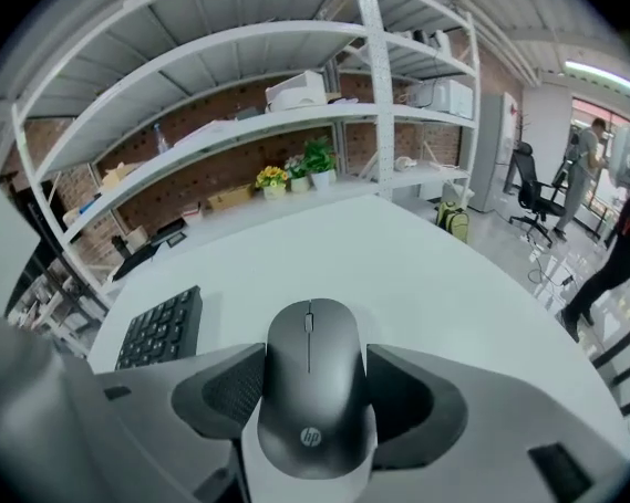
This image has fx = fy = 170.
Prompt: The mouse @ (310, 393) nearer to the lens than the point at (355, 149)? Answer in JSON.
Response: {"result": true}

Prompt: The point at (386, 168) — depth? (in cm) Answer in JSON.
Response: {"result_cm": 86.8}

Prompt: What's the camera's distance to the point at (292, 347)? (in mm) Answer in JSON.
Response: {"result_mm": 100}

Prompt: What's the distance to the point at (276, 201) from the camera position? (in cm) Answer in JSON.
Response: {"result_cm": 94.7}

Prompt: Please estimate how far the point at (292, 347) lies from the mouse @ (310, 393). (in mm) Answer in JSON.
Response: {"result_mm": 31}

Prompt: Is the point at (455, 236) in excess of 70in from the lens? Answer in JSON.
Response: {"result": false}

